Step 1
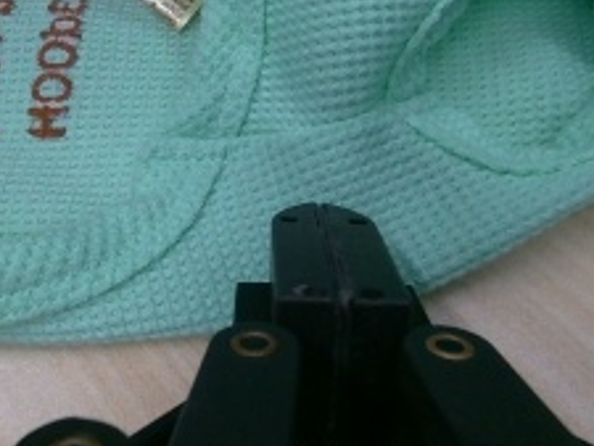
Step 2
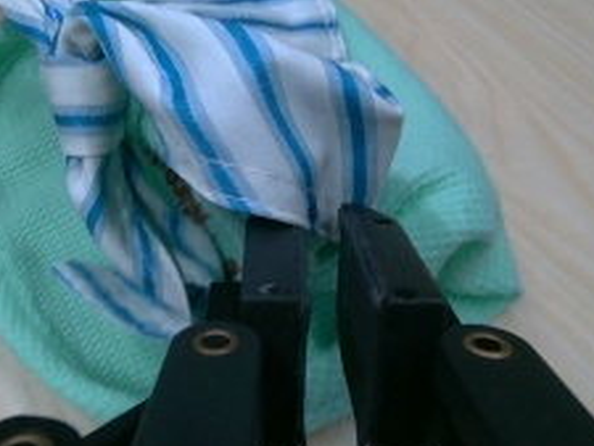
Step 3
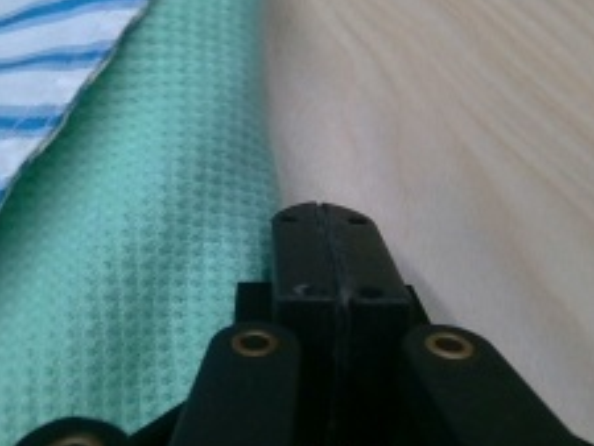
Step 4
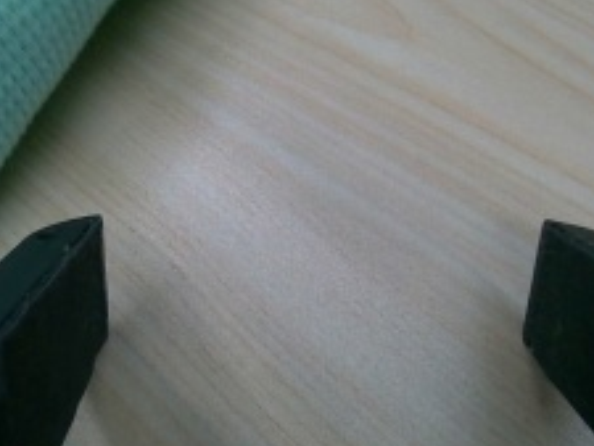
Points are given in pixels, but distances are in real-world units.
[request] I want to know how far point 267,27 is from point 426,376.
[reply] Roughly 8.9 centimetres
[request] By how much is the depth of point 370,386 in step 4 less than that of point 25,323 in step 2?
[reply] 3.9 centimetres
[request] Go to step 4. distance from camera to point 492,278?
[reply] Roughly 11.2 centimetres
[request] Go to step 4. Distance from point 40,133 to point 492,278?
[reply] Roughly 9.9 centimetres
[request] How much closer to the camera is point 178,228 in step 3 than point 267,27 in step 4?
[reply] 5.2 centimetres
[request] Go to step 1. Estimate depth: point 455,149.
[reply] Roughly 10.2 centimetres
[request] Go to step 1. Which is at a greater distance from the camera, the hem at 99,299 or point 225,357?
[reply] The hem at 99,299
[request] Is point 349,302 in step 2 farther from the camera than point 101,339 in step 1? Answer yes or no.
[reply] No
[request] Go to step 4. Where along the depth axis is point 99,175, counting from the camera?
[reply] Roughly 11.8 centimetres
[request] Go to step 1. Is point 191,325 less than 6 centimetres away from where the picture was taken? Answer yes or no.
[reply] No
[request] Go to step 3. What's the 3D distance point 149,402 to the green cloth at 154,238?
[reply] Roughly 2.4 centimetres
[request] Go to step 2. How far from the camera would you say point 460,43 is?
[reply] Roughly 22.2 centimetres
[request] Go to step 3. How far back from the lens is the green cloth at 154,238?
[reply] Roughly 8.6 centimetres
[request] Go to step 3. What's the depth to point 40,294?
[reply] Roughly 8.3 centimetres
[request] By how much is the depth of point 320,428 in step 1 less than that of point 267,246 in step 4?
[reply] 3.5 centimetres
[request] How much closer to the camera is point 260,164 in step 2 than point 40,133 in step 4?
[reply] 3.2 centimetres
